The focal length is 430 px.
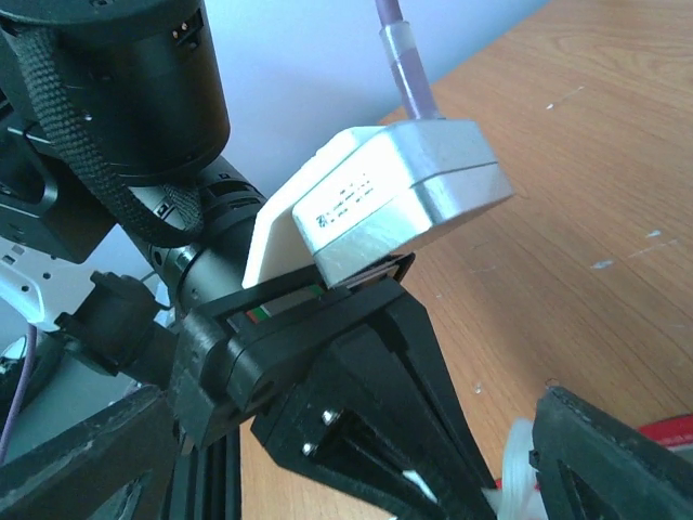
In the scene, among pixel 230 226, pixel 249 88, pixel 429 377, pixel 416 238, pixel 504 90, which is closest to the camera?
pixel 416 238

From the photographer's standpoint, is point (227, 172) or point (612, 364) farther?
point (612, 364)

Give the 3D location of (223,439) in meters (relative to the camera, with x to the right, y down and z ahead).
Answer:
(-0.114, 0.166, 0.388)

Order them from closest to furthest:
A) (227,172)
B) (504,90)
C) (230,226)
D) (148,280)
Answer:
1. (230,226)
2. (227,172)
3. (504,90)
4. (148,280)

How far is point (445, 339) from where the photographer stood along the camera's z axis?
32.4 cm

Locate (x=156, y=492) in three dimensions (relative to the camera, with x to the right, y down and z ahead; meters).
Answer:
(-0.037, 0.046, 0.082)

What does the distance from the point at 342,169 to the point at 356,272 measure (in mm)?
24

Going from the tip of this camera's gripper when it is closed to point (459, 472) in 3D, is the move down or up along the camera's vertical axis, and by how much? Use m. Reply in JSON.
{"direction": "down", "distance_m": 0.029}

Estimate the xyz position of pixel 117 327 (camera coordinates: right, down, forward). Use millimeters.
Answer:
(-220, 66, 404)

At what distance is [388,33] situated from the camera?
124 mm

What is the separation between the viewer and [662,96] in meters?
0.36

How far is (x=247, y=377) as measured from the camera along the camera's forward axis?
0.359 feet

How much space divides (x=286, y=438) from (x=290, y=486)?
8.06 inches

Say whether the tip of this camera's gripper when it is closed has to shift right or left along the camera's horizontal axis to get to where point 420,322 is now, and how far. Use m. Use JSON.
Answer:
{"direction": "right", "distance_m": 0.024}

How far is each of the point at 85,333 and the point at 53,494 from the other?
38.6 cm

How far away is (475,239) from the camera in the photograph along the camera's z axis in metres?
0.37

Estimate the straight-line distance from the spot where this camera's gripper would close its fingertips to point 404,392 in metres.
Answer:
0.04

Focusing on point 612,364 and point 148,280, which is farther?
point 148,280

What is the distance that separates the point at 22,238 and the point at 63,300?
0.695 ft

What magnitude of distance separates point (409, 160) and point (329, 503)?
0.28m

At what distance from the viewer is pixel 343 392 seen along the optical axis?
0.12 m

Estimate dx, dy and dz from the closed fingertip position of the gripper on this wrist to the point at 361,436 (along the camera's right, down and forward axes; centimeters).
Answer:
(0.4, 3.0, 5.7)

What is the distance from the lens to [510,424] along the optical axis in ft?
0.85

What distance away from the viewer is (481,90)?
1.759ft

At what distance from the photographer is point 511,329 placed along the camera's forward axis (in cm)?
29.9

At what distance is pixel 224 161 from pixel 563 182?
0.971 feet

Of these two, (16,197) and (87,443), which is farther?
(16,197)
